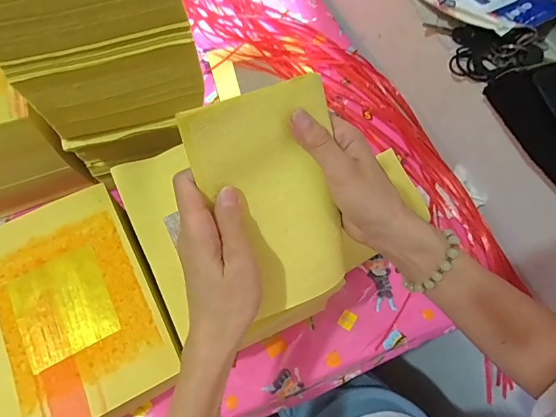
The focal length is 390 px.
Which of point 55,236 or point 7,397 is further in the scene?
point 55,236

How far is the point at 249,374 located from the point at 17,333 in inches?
9.40

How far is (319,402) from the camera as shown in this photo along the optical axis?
0.58 meters

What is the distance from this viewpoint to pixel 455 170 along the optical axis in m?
0.54

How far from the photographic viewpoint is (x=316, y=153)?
287mm

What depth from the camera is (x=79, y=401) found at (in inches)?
13.68

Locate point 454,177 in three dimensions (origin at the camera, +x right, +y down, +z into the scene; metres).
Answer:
(0.234, -0.042, 0.526)

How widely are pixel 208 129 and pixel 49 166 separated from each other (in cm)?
31.0

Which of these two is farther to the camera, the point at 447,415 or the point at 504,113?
the point at 447,415

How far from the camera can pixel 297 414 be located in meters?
0.60

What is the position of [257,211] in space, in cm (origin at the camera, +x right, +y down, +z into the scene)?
(-1.5, 0.2, 29.8)

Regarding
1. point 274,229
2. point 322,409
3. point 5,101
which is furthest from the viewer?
point 322,409

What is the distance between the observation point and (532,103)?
41.4cm

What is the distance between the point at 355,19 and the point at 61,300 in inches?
23.89

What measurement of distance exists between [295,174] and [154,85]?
0.18m

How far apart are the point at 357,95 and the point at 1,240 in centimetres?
50.7

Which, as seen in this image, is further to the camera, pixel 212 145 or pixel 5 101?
pixel 5 101

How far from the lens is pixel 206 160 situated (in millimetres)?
272

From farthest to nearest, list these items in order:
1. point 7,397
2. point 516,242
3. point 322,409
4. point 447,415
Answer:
point 447,415, point 322,409, point 516,242, point 7,397

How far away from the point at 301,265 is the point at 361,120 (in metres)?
0.35

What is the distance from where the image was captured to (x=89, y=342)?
37.3 cm

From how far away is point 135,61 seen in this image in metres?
0.36

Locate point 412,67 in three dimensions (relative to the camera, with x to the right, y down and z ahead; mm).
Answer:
(193, -203, 569)
